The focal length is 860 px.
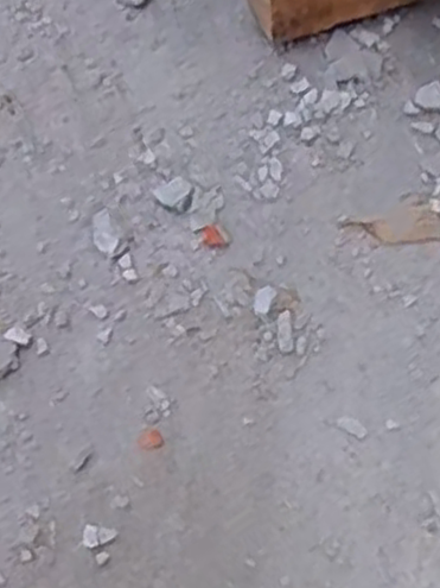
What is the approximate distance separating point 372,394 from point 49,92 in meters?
0.278

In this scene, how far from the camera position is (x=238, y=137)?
20.45 inches

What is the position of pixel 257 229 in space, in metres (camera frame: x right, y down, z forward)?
(0.022, -0.037, 0.495)

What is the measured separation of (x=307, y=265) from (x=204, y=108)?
123mm

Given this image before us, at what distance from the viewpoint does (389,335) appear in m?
0.460

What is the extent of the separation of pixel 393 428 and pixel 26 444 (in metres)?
0.190

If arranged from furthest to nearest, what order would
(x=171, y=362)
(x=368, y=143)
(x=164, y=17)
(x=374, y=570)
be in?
(x=164, y=17)
(x=368, y=143)
(x=171, y=362)
(x=374, y=570)

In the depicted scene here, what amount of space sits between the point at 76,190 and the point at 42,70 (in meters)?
0.092

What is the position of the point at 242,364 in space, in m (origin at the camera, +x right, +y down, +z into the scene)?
(0.012, 0.037, 0.461)

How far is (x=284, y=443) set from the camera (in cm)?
44.1

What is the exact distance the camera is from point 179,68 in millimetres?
549

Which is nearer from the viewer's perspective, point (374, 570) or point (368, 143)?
point (374, 570)

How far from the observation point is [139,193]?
50.9cm

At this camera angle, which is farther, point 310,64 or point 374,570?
point 310,64

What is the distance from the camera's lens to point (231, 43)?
0.552 meters

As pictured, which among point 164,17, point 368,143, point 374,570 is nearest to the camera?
point 374,570

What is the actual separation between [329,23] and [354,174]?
0.099 meters

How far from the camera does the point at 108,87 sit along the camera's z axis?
54.9 cm

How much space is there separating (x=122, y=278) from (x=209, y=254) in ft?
0.166

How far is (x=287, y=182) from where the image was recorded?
50.5 centimetres

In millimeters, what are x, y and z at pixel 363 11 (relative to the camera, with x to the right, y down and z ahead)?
(88, -173, 528)

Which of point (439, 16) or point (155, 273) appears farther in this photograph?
point (439, 16)

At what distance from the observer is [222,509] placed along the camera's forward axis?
42.8 centimetres
